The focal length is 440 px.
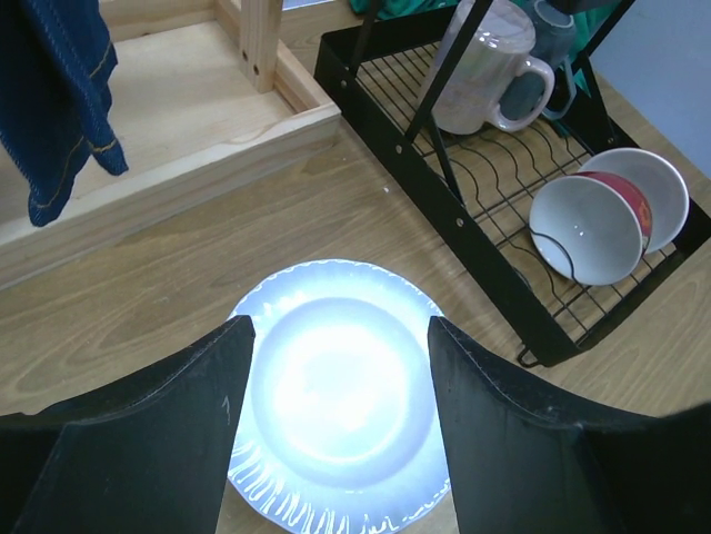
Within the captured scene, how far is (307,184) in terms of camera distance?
0.45 m

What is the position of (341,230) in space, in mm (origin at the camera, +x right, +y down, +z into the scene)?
(-17, -41, 435)

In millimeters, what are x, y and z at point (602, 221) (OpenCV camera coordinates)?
(232, -48, 409)

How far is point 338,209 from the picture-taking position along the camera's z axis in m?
0.45

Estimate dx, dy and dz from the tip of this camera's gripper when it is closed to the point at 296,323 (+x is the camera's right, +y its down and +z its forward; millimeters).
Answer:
(-44, 22, 200)

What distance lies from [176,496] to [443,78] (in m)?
0.35

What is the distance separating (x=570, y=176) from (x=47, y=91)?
0.40m

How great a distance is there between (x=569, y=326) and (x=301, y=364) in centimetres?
28.7

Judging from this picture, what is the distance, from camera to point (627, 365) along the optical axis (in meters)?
0.45

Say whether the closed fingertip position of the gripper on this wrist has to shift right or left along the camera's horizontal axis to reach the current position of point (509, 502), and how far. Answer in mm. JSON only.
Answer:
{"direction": "right", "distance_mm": 32}

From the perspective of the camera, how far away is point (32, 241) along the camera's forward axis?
314mm

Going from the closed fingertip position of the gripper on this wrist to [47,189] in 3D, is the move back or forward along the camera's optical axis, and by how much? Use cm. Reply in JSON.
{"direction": "forward", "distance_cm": 3.6}

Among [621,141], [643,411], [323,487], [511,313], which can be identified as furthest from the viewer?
[621,141]

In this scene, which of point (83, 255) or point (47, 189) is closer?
point (47, 189)

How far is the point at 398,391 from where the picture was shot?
34.6cm

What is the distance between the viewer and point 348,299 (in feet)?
1.19

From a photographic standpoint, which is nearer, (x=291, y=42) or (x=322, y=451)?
(x=322, y=451)

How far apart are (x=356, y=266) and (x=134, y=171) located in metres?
0.23

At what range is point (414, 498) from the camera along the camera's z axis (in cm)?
30.1

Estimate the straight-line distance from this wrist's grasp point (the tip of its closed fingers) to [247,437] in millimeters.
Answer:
181

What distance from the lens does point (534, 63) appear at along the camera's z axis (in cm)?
43.6

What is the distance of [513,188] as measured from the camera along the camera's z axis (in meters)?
0.51

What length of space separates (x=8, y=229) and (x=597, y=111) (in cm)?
60.7

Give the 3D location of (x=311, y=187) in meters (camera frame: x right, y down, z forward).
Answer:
(-0.048, -0.088, 0.450)

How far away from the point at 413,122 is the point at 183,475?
1.206 ft

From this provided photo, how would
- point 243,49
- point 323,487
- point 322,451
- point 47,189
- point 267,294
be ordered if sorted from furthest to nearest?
point 243,49 > point 267,294 > point 322,451 > point 323,487 > point 47,189

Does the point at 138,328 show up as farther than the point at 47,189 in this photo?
Yes
